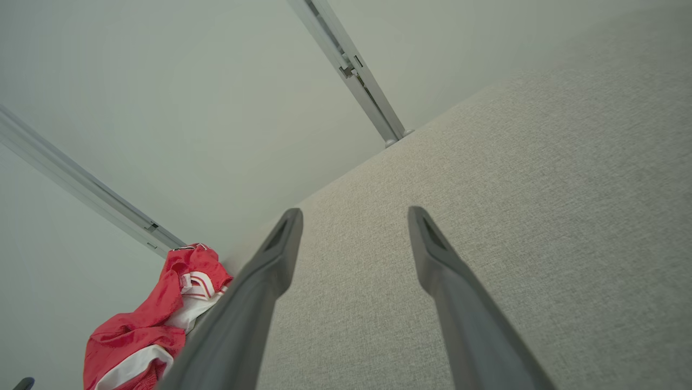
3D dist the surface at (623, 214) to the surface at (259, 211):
1017 mm
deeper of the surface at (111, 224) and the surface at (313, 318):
the surface at (111, 224)
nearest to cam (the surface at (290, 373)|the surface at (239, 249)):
the surface at (290, 373)
